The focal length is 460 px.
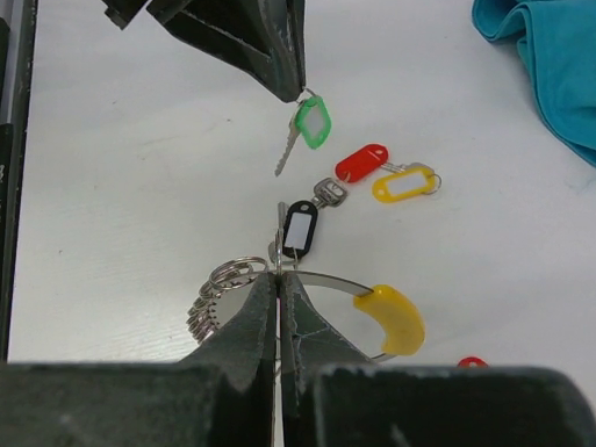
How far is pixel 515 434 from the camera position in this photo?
0.105 ft

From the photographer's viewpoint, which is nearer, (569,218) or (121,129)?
(569,218)

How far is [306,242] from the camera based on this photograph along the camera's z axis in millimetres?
321

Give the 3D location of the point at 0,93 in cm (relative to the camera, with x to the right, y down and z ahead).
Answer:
(-27.2, -11.9, 40.5)

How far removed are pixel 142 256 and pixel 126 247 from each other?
0.01m

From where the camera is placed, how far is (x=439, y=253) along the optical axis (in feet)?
1.05

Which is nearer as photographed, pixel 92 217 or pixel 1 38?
pixel 92 217

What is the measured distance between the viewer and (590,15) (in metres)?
0.36

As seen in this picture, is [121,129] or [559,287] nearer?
[559,287]

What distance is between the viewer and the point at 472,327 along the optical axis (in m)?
0.29

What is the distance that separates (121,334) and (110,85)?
0.24 metres

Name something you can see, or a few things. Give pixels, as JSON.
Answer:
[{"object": "keyring", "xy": [392, 317]}]

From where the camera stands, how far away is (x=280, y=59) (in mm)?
216

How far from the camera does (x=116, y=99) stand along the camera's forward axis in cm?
40.3

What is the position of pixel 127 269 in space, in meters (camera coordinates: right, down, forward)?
(-0.122, 0.033, 0.318)

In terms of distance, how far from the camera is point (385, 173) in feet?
1.17

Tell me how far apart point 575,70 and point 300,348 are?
38.3 cm

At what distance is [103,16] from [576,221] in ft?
1.55
